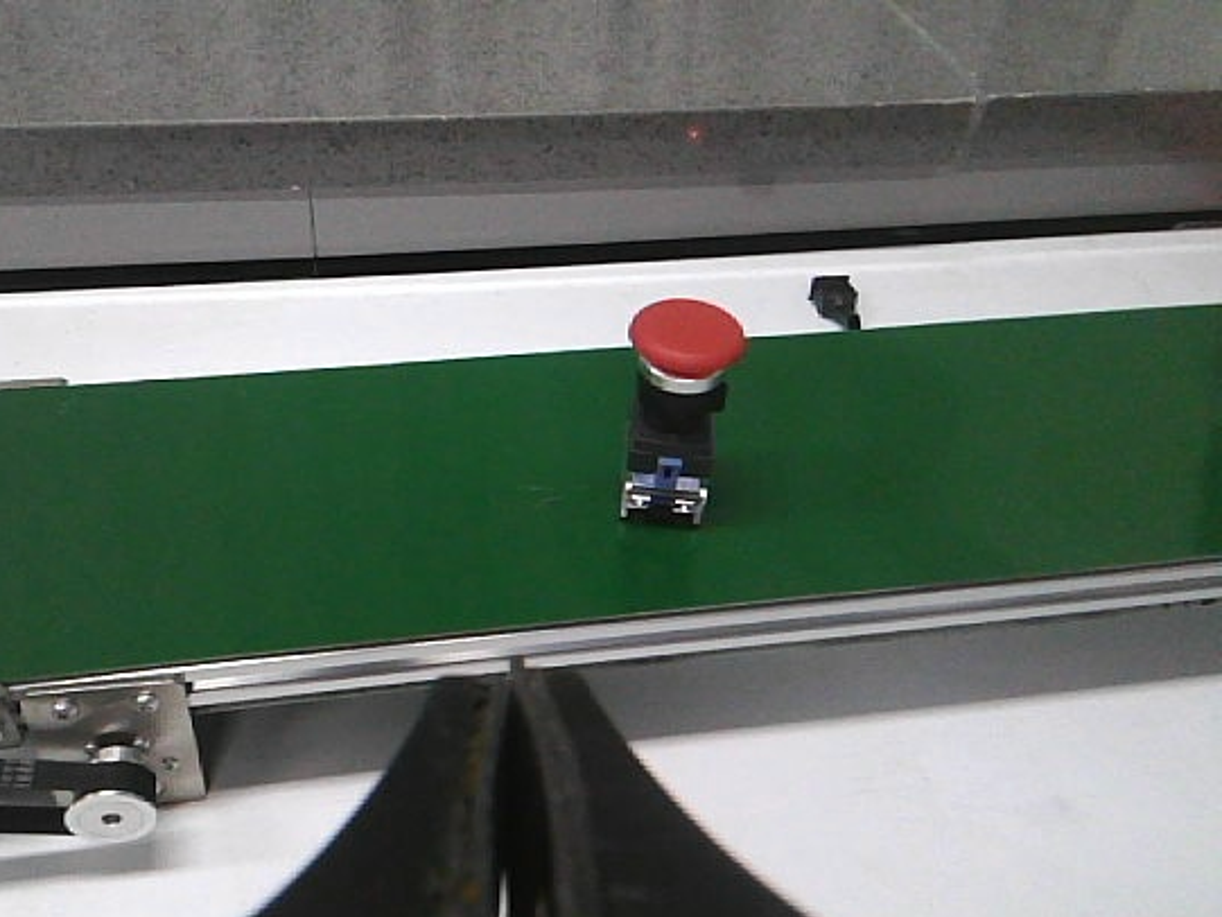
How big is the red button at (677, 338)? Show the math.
Actual span ≈ 3.7 cm
Edges: (631, 338), (746, 338)
Span in pixels = 746 - 631 = 115 px
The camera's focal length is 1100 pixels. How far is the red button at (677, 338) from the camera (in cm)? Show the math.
Distance from the camera = focal length * actual span / span in pixels = 1100 * 3.7 / 115 = 35.4 cm
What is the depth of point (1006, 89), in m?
0.62
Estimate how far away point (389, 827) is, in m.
0.09
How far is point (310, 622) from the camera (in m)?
0.36
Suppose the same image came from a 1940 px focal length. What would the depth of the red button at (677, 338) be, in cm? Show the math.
Distance from the camera = focal length * actual span / span in pixels = 1940 * 3.7 / 115 = 62.4 cm
